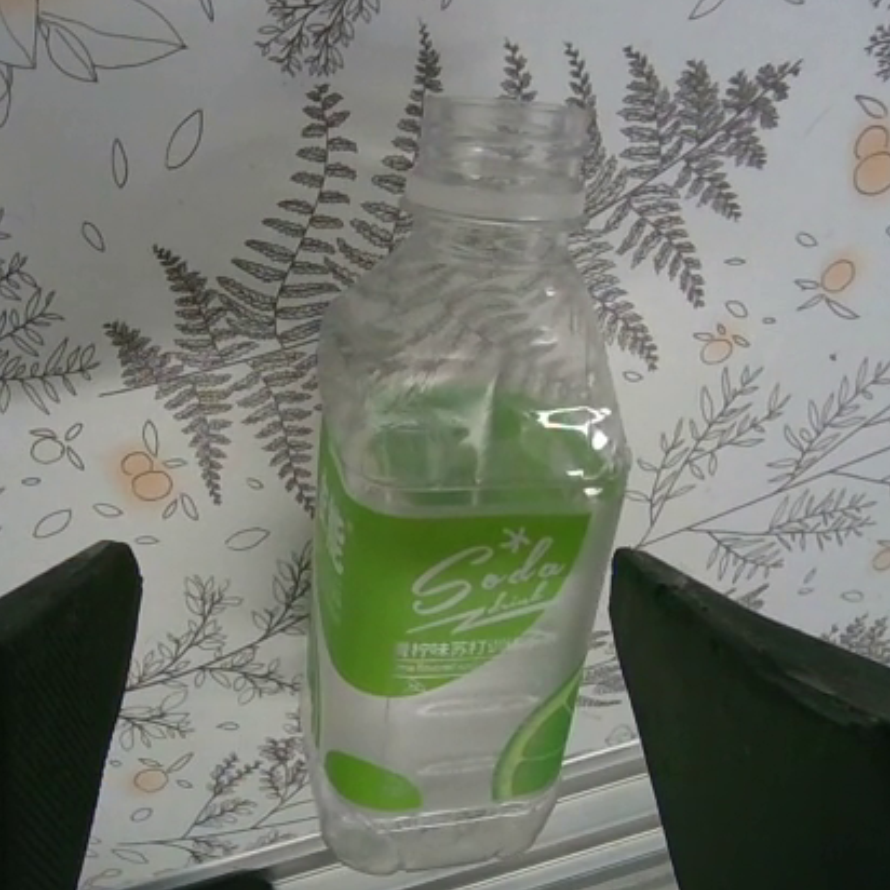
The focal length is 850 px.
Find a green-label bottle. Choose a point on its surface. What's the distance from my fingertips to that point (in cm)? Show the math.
Where the fingertips would meet: pixel (370, 562), depth ~ 14.9 cm
Green-label bottle: pixel (459, 521), depth ~ 14.7 cm
Ahead = object depth - fingertip depth = 14.7 - 14.9 = -0.2 cm
Right of the fingertips ~ 1.5 cm
Down from the fingertips ~ -0.7 cm
Total distance = sqrt(ahead**2 + right**2 + down**2) = sqrt((-0.2)**2 + 1.5**2 + (-0.7)**2) = 1.7 cm
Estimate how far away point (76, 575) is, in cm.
12.8
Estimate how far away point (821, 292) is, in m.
0.207
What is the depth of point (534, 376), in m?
0.152
